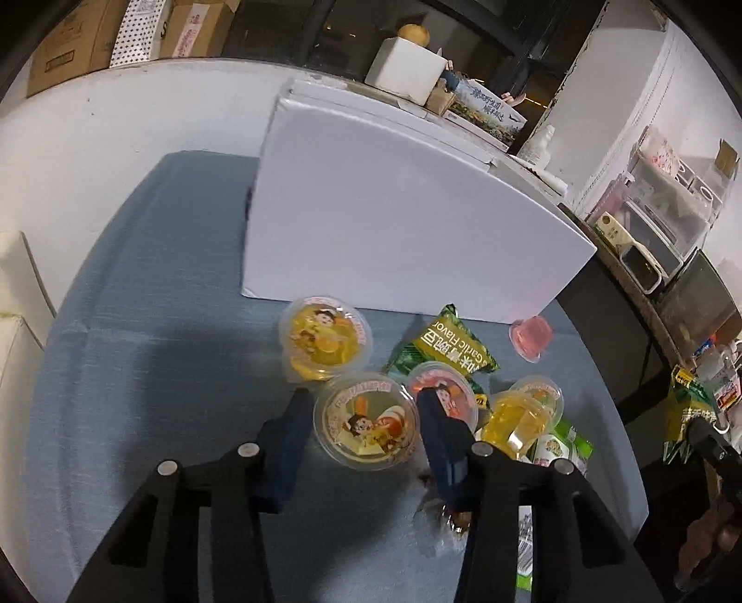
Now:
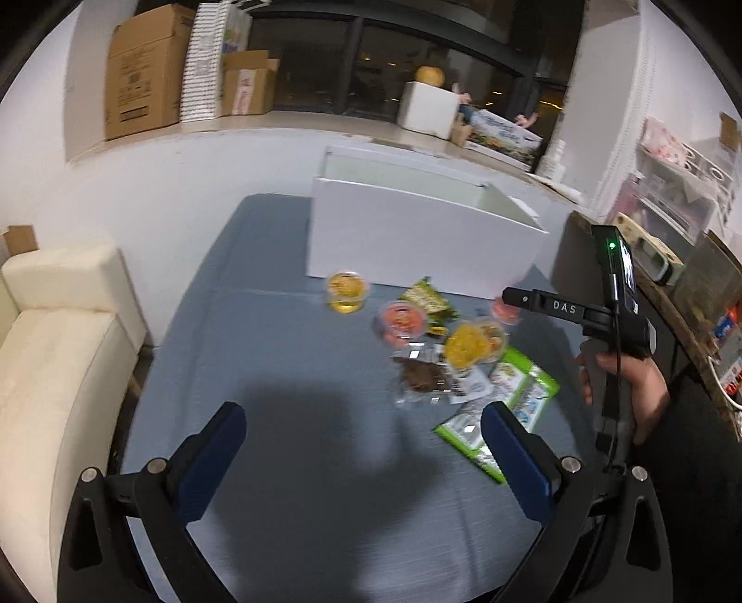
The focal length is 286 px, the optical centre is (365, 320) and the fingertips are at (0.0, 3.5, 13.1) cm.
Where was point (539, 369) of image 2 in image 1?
[576, 435]
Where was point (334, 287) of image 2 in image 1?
[304, 342]
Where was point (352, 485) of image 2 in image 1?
out of view
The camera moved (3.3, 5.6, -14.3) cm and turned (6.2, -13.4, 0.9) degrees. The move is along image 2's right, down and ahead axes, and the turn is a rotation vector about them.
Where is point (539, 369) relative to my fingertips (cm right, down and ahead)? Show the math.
Match in image 1: (576, 435)
Lens distortion: too large to triangulate
Estimated depth ≈ 27.2 cm
Right of the camera ≈ 19.3 cm
Down from the camera ≈ 5.4 cm
From the fingertips = (right, down, depth) - fingertips = (19.3, 5.4, 27.2) - (0.0, 3.5, 13.1) = (19.3, 1.9, 14.1) cm
Would the fingertips close on that exact spot? no
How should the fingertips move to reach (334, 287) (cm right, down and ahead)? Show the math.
Match in image 1: (304, 342)
Lens distortion: small
Corrected for the turn = (304, 342) rotated by (-6.2, 13.4, -0.9) degrees = (372, 373)
Disparity in y = 373 - 287 = 86 px
Pixels from centre = 373 - 320 = 53 px
Depth = (focal length * move down - pixels from centre * move ahead) / disparity = (286 * 5.6 - 53 * (-14.3)) / 86 = (1601.6 - (-757.9)) / 86 = 2359.5 / 86 = 27.4 cm
Right of the camera = (x - centre x) * depth / focal length = (334 - 365) * 27.4 / 286 = -3.0 cm
Down from the camera = (y - centre y) * depth / focal length = (287 - 320) * 27.4 / 286 = -3.2 cm
From the fingertips = (right, down, depth) - fingertips = (-3.0, -3.2, 27.4) - (0.0, 3.5, 13.1) = (-3.0, -6.7, 14.3) cm
Would the fingertips close on that exact spot? no
